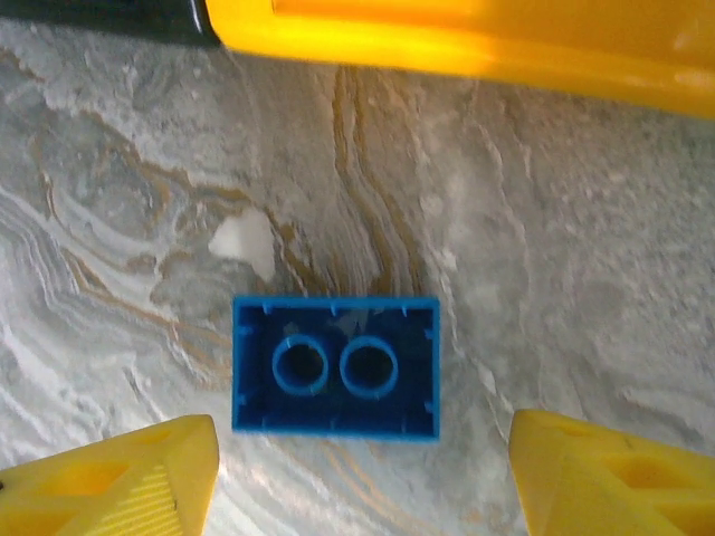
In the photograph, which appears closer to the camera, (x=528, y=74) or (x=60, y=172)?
(x=528, y=74)

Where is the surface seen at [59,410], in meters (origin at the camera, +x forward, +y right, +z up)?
(0.133, -0.092, -0.044)

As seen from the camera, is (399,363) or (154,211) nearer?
(399,363)

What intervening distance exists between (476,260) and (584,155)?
4.0cm

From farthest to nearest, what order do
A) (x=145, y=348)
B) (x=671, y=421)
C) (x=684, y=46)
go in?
1. (x=145, y=348)
2. (x=671, y=421)
3. (x=684, y=46)

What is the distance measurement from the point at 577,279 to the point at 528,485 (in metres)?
0.055

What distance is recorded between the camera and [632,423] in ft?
0.364

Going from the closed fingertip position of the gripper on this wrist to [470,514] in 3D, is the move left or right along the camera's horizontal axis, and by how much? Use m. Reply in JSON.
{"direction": "right", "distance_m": 0.029}

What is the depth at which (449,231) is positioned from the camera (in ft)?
0.390

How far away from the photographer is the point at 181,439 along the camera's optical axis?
3.05 inches

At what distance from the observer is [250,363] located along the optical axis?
10.5 centimetres

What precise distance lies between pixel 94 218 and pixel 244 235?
49mm

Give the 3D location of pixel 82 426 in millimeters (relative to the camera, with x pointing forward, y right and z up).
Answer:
(132, -85, -48)

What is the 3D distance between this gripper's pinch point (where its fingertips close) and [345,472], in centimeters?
3.5

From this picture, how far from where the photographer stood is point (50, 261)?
0.135 m

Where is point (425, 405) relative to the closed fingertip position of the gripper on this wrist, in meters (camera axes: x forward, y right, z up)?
(0.004, 0.014, 0.005)

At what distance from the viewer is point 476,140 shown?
119mm

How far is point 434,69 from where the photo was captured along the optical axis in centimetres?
9.4

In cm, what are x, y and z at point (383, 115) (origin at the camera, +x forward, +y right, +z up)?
(12.3, 0.7, 4.3)

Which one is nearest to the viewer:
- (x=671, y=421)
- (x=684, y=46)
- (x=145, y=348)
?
(x=684, y=46)

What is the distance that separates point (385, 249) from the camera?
121 millimetres

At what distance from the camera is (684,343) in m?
0.110

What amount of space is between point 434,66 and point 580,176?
0.052 m

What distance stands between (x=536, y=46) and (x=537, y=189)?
42 mm

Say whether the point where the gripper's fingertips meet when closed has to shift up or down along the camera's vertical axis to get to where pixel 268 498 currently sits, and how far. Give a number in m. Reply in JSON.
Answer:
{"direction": "down", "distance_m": 0.030}

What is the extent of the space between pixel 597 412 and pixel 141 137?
15.1cm

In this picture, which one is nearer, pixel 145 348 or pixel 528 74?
pixel 528 74
